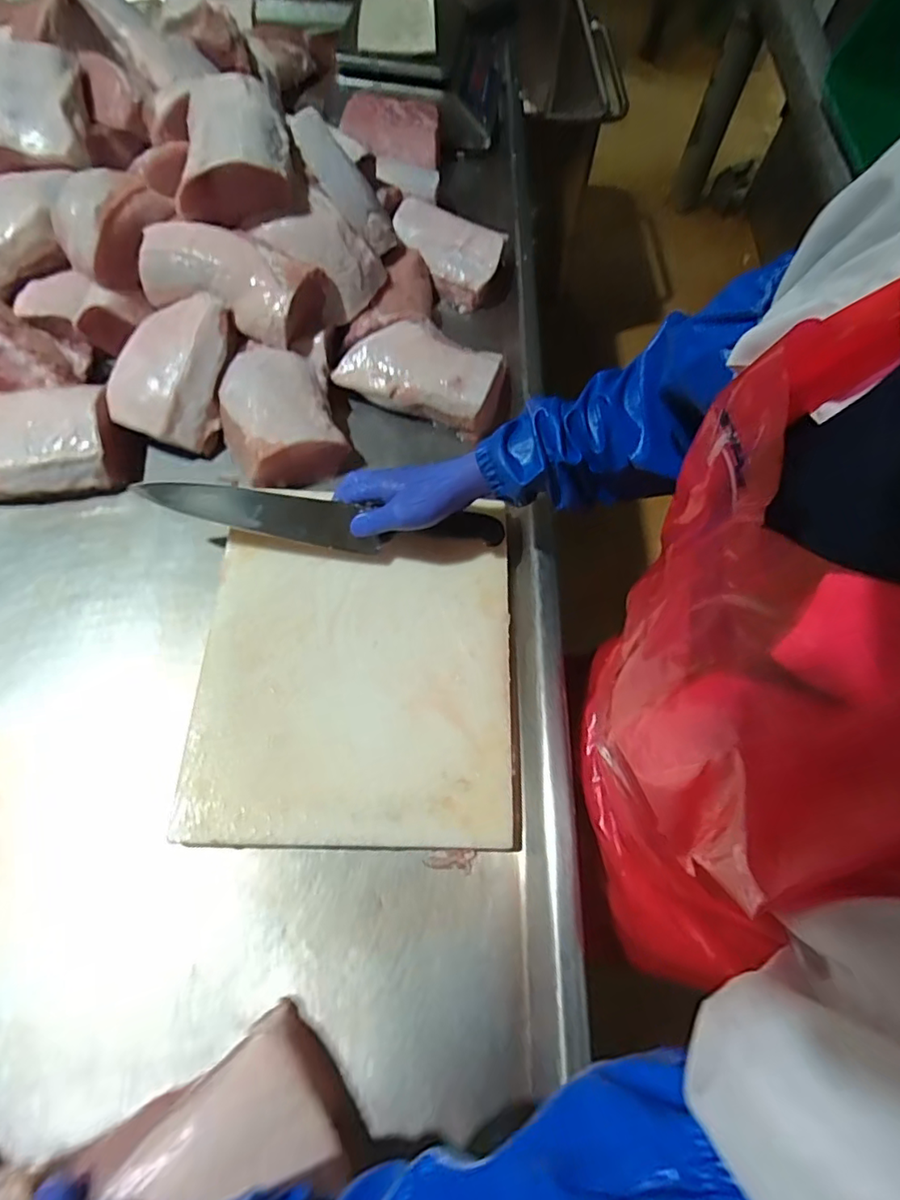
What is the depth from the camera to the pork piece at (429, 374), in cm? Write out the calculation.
Opposite edges: (346, 352), (498, 412)
Real size parallel to the image plane ≈ 20.5 cm
Apparent size = √((498 − 346)² + (412 − 352)²) = 163 px
Focal length ≈ 590 px
Distance = focal length × real size / apparent size = 590 × 20.5 / 163 = 74.2 cm
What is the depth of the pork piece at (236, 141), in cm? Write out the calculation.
Opposite edges: (233, 72), (233, 228)
Real size parallel to the image plane ≈ 17.9 cm
Apparent size = 228 − 72 = 156 px
Distance = focal length × real size / apparent size = 590 × 17.9 / 156 = 67.7 cm
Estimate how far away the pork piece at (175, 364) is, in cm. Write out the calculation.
Opposite edges: (196, 294), (196, 456)
Real size parallel to the image plane ≈ 19.2 cm
Apparent size = 456 − 294 = 162 px
Distance = focal length × real size / apparent size = 590 × 19.2 / 162 = 69.9 cm
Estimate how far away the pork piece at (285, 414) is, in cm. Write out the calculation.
Opposite edges: (285, 350), (285, 487)
Real size parallel to the image plane ≈ 16.3 cm
Apparent size = 487 − 350 = 137 px
Distance = focal length × real size / apparent size = 590 × 16.3 / 137 = 70.2 cm
